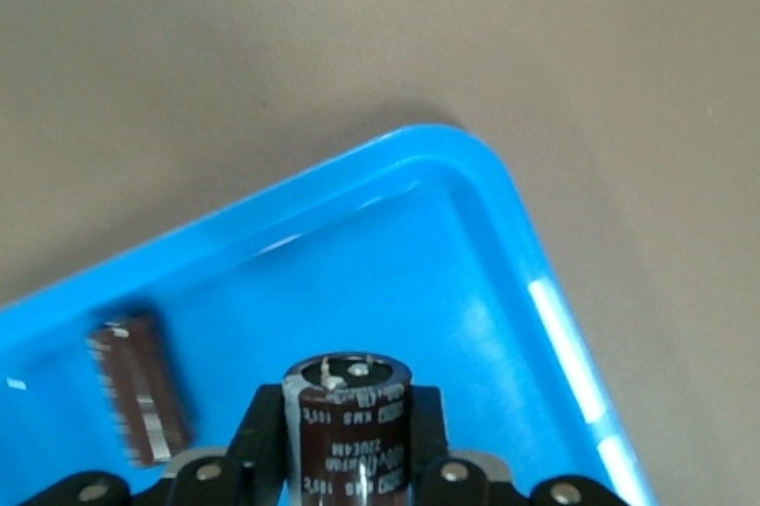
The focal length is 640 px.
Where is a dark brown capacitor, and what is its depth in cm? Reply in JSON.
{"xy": [127, 344], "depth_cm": 25.9}
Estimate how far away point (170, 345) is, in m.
0.285
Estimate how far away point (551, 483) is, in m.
0.112
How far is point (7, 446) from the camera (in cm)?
27.6
